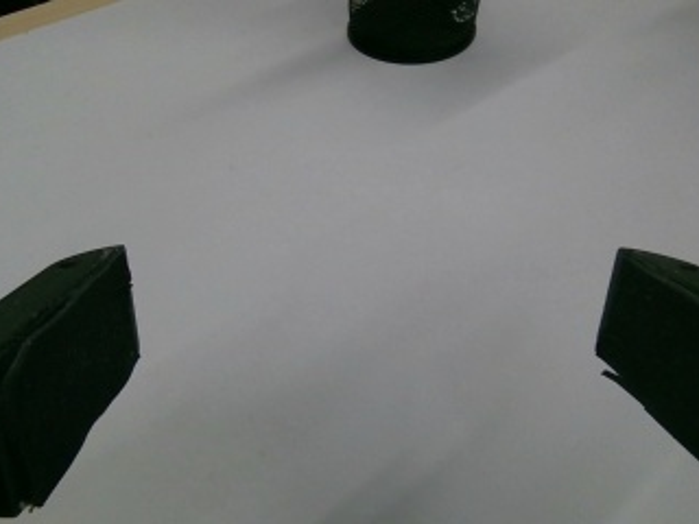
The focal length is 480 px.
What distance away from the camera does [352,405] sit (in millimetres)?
162

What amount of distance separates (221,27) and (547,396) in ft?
1.017

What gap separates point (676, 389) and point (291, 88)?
25.2cm

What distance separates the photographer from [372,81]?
28.1cm

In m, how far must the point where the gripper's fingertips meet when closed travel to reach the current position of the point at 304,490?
0.079

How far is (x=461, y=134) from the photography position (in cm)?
24.8

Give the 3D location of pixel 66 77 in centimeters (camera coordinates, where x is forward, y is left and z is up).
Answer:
(29.5, 18.1, 11.8)

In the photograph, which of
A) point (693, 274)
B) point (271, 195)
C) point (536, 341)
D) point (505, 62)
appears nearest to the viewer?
point (693, 274)

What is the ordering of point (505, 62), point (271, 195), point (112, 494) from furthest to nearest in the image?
1. point (505, 62)
2. point (271, 195)
3. point (112, 494)

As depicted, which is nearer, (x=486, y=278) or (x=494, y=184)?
(x=486, y=278)

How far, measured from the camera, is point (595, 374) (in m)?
0.167

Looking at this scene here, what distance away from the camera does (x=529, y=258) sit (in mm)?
198

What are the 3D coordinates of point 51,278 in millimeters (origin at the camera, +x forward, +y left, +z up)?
(73, 47, -3)

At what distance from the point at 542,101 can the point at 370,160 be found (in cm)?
10.6

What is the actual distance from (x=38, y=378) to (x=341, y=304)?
0.429ft

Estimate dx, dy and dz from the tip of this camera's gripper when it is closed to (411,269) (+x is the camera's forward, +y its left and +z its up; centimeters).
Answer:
(8.4, -1.9, -0.1)

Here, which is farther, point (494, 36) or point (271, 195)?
point (494, 36)

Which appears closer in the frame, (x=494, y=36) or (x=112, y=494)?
(x=112, y=494)

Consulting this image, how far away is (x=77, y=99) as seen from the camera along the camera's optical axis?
28.0 cm

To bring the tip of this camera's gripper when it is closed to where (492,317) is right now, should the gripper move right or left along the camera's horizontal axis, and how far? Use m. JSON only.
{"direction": "right", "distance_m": 0.048}

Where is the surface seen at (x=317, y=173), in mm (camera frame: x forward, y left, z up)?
(233, 16, 43)

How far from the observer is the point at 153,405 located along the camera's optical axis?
163 millimetres

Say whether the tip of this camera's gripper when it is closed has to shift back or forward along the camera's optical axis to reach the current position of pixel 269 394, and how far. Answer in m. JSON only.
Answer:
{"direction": "forward", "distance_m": 0.053}

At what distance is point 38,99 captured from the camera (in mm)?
281

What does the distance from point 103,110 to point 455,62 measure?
0.212 metres

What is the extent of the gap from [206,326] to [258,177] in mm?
84

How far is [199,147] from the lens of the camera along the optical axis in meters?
0.248
